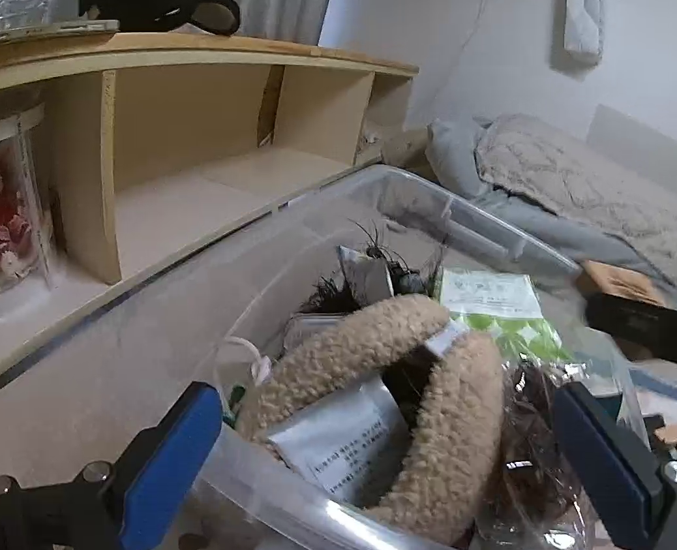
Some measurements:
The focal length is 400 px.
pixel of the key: no key in view
green-and-white pack in frame: yes
white packet pixel: x=347, y=445
lens-to-tan fuzzy headband at x=439, y=413 distance: 0.162 m
